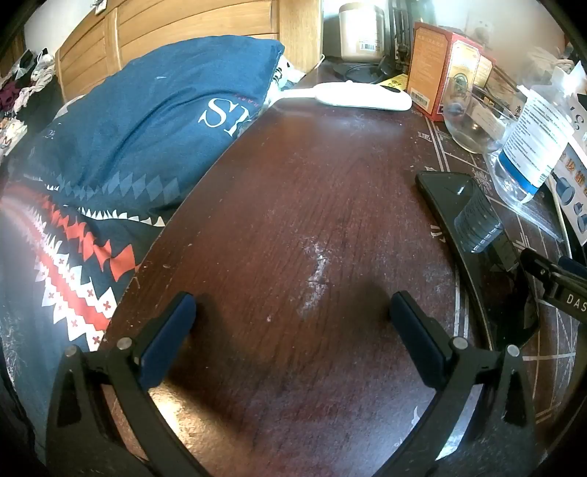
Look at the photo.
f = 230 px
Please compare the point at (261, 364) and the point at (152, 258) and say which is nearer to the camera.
point at (261, 364)

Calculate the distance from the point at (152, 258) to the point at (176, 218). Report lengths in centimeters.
3.5

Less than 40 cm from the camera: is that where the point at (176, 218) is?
Yes

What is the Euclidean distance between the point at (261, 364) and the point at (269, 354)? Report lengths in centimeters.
0.6

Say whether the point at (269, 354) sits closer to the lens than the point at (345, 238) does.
Yes

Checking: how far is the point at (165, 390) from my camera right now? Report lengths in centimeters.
8.5

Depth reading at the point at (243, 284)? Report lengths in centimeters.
12.3

